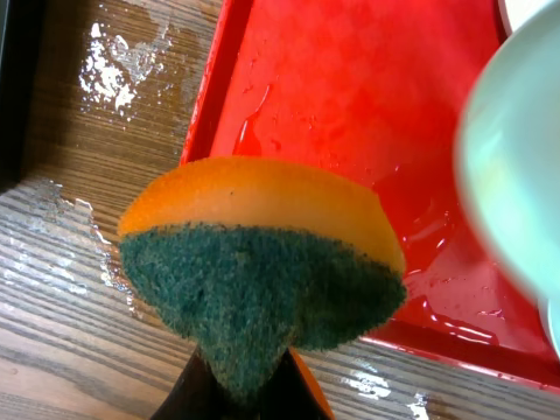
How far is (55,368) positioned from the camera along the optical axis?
241 mm

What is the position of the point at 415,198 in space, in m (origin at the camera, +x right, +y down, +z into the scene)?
(0.081, -0.007, 0.235)

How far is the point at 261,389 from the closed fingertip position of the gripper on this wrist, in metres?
0.026

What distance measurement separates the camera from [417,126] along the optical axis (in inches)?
8.88

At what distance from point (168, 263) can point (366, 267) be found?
0.039 metres

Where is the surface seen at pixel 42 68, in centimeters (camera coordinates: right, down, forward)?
(-13.3, -8.0, 20.0)

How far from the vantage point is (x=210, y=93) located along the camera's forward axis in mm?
199

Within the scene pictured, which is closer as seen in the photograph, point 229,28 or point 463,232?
point 229,28

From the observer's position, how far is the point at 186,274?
71mm

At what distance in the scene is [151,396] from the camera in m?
0.251

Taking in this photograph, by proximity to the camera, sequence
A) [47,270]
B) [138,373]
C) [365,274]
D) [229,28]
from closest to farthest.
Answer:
[365,274]
[229,28]
[47,270]
[138,373]

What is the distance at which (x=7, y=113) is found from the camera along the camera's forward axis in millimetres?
176

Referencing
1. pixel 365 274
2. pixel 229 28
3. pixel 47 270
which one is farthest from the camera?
pixel 47 270

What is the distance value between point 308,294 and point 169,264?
2.7cm

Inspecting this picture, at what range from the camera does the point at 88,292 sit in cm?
23.1

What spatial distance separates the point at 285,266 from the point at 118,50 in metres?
0.187

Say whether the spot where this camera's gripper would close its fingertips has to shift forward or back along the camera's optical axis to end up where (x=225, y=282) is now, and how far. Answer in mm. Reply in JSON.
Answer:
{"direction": "back", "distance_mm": 25}

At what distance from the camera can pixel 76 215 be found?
0.721 ft

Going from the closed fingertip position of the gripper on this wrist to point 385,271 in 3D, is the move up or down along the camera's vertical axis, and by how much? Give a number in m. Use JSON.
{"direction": "up", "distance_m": 0.021}

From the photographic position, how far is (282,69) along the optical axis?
21.2 centimetres

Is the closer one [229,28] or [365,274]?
[365,274]

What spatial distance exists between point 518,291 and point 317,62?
0.627 ft

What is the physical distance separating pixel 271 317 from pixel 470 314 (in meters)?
0.228

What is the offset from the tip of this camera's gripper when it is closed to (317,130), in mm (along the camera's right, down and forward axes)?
(31, -80, 126)

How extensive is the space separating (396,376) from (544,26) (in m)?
0.213

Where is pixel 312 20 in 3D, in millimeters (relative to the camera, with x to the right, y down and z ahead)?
(17, -103, 208)
